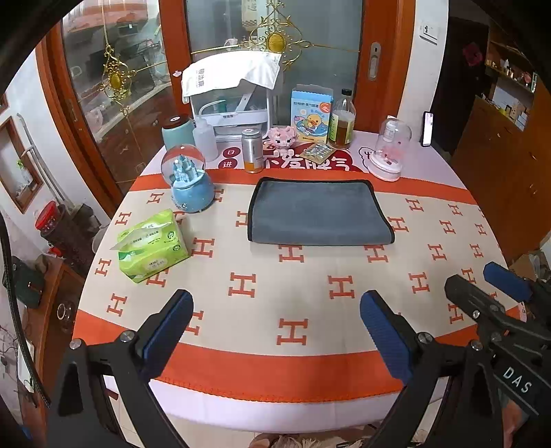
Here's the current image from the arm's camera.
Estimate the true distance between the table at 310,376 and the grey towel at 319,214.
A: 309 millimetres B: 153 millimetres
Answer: A
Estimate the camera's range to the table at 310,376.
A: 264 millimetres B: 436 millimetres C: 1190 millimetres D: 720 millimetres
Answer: A
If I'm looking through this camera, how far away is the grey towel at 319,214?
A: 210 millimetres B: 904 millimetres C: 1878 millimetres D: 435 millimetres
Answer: D
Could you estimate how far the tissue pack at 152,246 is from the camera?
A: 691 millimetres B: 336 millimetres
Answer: B
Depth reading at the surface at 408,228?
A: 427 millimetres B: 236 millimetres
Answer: A
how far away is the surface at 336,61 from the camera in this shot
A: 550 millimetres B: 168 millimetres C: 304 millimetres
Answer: A
